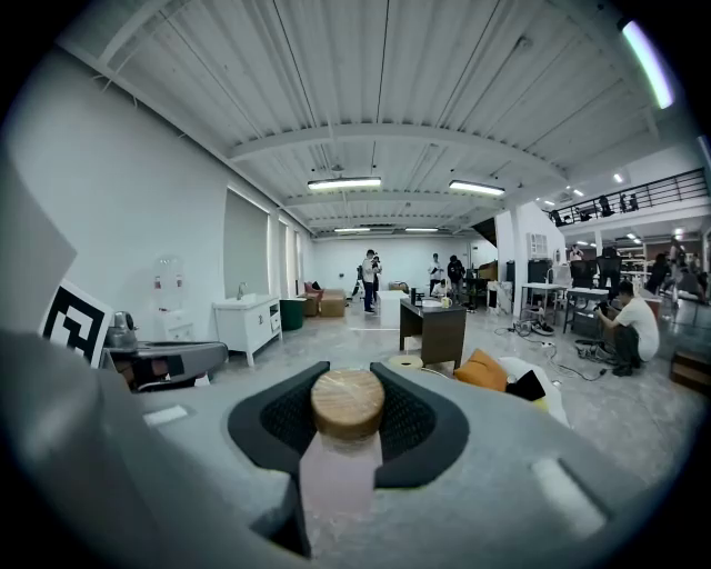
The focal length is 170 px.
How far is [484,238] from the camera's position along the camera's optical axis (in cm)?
477.4

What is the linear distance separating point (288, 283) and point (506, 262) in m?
6.122

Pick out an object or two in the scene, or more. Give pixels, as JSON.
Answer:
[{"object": "container", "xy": [340, 472]}, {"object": "round wooden lid", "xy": [347, 401]}]

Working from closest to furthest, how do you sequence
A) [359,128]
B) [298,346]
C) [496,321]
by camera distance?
1. [359,128]
2. [298,346]
3. [496,321]

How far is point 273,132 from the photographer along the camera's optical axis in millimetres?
1555

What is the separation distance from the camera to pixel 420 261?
5.188m

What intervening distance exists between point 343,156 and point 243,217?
1976 mm

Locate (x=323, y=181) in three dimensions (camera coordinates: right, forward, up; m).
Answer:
(-0.413, 2.369, 1.534)

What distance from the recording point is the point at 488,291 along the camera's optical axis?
3.610 metres

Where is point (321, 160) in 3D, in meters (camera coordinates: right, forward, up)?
(-0.449, 2.271, 1.868)

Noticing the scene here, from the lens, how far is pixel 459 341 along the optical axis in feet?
4.771

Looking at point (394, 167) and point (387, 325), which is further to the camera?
point (387, 325)

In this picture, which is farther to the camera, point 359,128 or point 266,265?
point 266,265

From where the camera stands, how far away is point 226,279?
2.161 m

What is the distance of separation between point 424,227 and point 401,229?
2.456 feet

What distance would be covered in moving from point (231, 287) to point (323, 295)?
248.9 cm

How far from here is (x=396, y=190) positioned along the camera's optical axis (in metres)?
3.329

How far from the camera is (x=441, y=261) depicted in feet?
16.857
